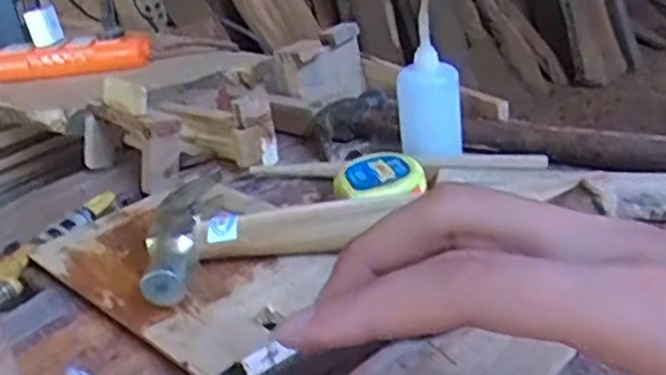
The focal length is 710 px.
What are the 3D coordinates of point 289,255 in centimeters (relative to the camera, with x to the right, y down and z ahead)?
(-2.8, 4.3, 45.6)

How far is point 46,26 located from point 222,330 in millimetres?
690

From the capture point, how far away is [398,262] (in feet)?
0.694

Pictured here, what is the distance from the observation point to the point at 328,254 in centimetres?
45.5

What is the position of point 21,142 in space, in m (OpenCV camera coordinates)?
(-0.419, -0.060, 0.958)

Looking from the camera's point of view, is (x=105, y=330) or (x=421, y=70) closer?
(x=105, y=330)

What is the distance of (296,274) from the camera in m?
0.443

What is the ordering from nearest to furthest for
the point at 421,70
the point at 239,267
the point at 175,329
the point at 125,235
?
the point at 175,329
the point at 239,267
the point at 125,235
the point at 421,70

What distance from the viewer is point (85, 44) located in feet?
3.107

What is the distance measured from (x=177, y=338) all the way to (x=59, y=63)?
64.9 cm

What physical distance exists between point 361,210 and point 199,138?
0.288 metres

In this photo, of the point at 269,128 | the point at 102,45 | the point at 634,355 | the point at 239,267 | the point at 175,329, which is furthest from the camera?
the point at 102,45

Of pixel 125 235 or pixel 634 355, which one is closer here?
pixel 634 355

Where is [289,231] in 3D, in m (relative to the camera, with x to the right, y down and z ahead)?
(-0.028, 0.028, 0.456)

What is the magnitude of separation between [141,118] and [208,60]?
0.338m

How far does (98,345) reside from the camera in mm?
434

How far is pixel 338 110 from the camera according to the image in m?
0.688

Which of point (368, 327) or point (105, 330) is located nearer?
point (368, 327)

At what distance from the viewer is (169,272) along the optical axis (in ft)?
1.368

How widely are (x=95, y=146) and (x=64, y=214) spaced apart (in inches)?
4.26

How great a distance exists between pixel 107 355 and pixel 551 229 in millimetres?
311

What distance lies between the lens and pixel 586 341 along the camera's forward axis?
175mm

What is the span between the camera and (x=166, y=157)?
639mm
